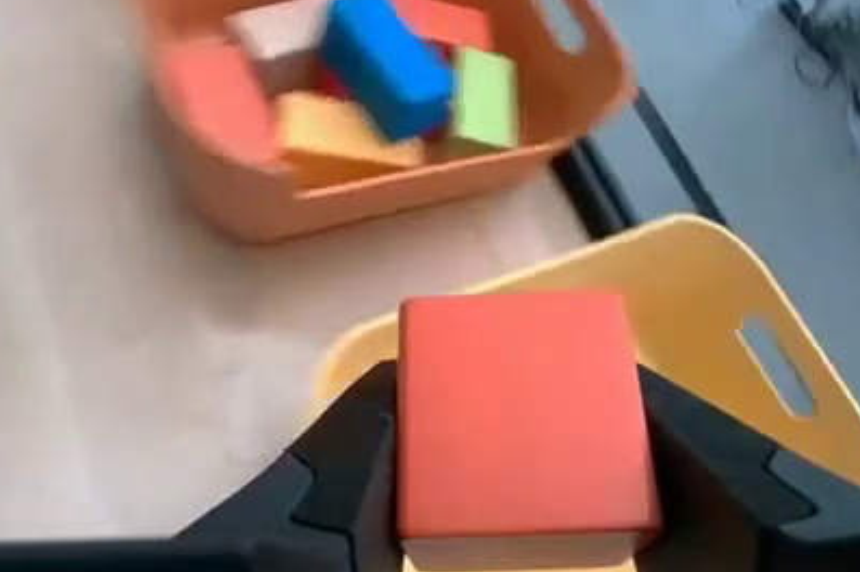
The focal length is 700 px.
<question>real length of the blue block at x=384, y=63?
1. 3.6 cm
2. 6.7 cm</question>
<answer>2</answer>
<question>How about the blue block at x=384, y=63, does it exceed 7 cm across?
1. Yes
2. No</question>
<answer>2</answer>
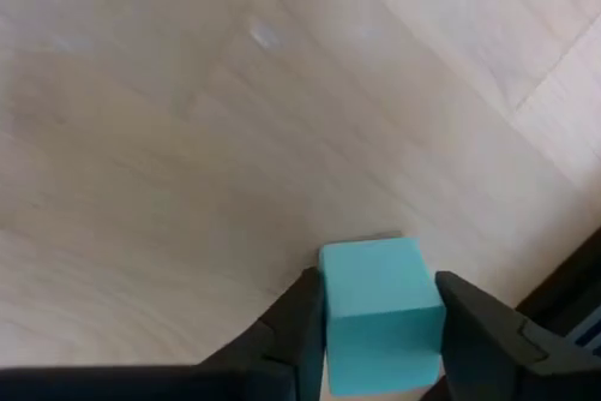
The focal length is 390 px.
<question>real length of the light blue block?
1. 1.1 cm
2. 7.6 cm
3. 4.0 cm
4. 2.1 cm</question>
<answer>3</answer>
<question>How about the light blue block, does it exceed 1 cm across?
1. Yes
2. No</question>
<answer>1</answer>
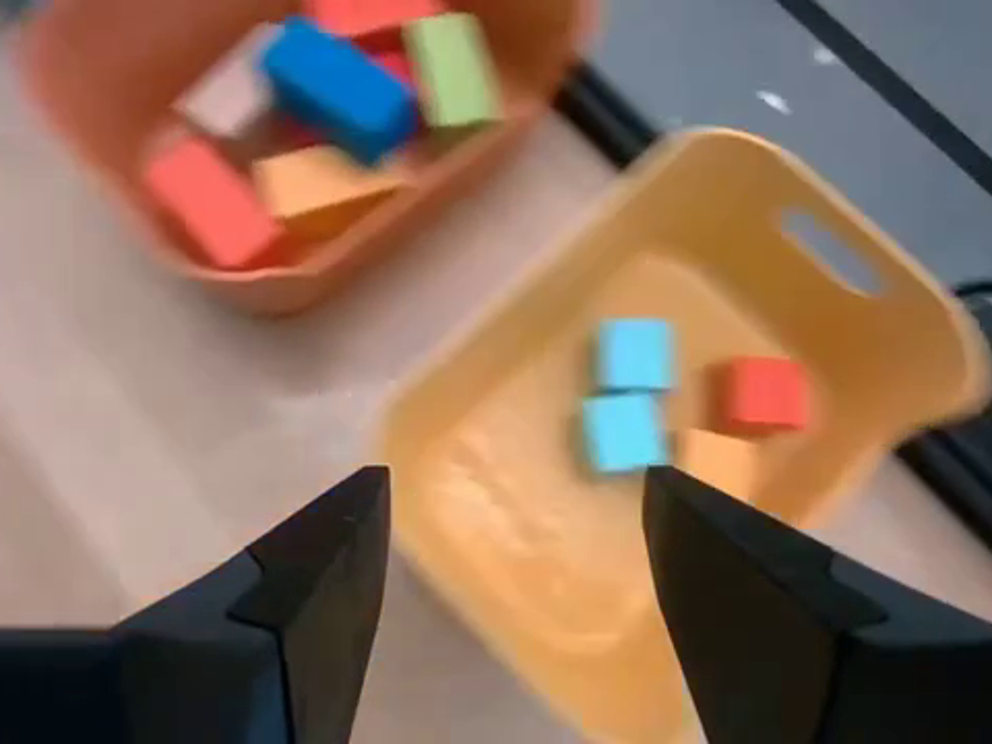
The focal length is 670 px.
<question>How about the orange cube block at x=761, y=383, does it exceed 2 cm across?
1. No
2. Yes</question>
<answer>2</answer>
